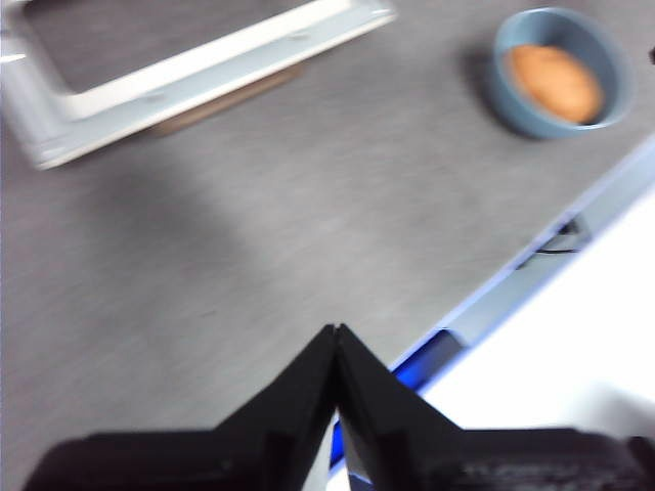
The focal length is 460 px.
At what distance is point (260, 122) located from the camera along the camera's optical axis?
383mm

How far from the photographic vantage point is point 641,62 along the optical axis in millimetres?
494

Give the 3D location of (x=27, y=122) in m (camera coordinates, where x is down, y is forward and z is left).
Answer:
(-0.080, 0.300, 0.198)

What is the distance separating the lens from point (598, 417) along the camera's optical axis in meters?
0.368

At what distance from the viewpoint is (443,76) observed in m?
0.435

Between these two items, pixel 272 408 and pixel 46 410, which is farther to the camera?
pixel 46 410

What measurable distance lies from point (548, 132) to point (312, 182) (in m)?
0.205

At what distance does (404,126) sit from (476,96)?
83 mm

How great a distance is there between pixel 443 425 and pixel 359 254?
290mm

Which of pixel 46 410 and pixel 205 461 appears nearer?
pixel 205 461

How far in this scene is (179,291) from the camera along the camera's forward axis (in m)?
0.333

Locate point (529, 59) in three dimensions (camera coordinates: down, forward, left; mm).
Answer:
(-163, 409, -170)

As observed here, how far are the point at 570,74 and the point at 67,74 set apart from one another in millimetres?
417

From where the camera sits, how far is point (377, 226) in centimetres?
37.7

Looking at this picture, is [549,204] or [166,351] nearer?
[166,351]

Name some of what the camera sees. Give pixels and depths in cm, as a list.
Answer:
- open door (193, 76): 33.0 cm
- bowl (561, 72): 40.7 cm

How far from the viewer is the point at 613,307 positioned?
0.400 m

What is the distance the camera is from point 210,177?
1.186 ft
